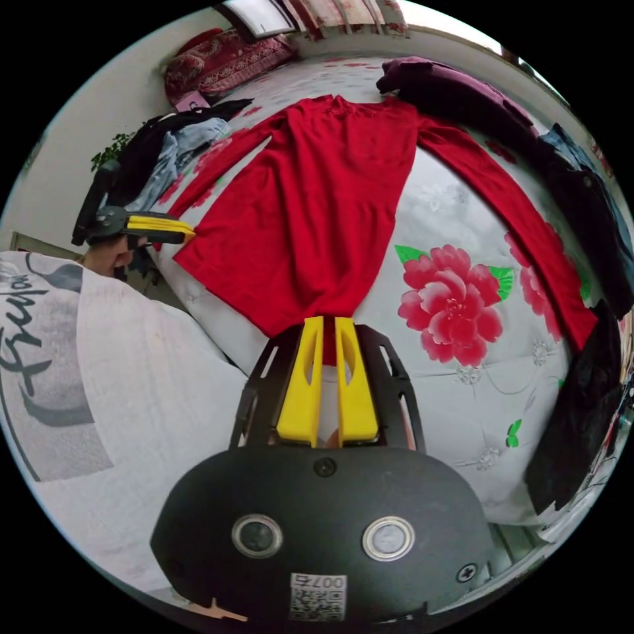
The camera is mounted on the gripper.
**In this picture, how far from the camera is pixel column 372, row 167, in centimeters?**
approximately 23.3 centimeters

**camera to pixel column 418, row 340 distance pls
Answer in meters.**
approximately 0.197 meters

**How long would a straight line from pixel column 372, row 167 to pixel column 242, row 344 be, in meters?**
approximately 0.352 meters

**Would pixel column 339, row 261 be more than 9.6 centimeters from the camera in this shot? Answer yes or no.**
yes

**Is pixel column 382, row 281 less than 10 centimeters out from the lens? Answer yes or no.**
no

